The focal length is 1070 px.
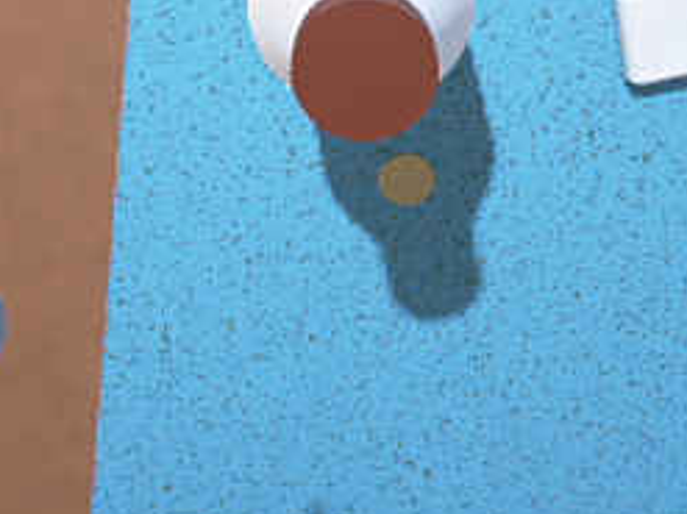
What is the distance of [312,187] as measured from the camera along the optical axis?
0.42m

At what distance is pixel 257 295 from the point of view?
0.44m

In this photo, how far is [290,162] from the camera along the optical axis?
16.20 inches

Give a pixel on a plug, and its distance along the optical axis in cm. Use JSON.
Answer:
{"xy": [663, 20], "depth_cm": 36.8}

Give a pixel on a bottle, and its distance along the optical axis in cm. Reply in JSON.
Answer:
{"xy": [362, 29], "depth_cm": 20.7}

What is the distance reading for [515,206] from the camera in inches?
16.54

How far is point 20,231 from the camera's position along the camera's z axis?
119.7cm

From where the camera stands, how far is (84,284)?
1.23 metres

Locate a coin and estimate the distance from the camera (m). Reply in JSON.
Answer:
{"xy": [407, 179], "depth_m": 0.412}
